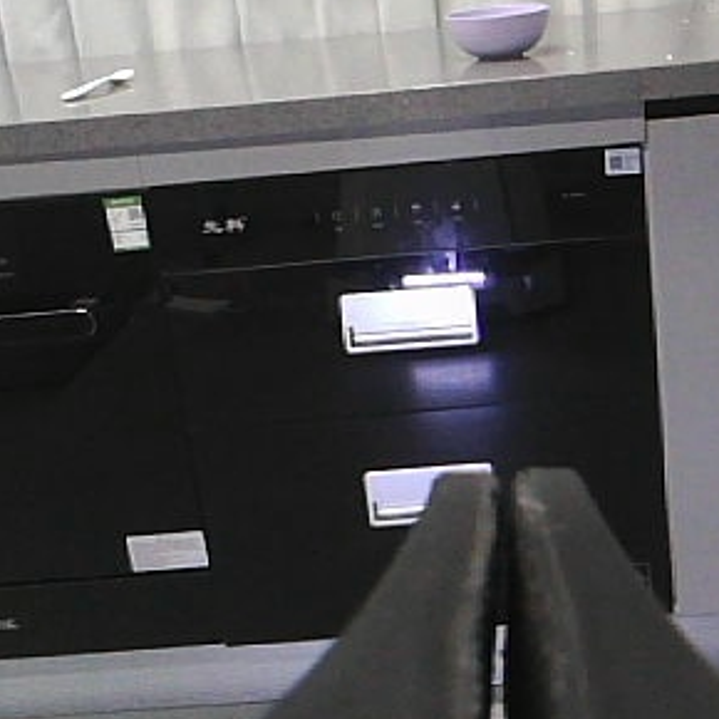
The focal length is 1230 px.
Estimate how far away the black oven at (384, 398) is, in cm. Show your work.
Real size ~ 57.5 cm
Endpoints: (186, 416), (655, 374)
Size in pixels = sqrt((655 - 186)**2 + (416 - 374)**2) = 471 px
Depth = focal length * real size / size in pixels = 1230 * 57.5 / 471 = 150.2 cm
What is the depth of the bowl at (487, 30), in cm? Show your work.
Real size ~ 11.5 cm
Endpoints: (449, 30), (544, 30)
Size in pixels = 544 - 449 = 95 px
Depth = focal length * real size / size in pixels = 1230 * 11.5 / 95 = 148.9 cm
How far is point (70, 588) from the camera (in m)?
1.59
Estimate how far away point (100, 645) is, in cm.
162.3
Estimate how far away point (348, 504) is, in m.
1.55
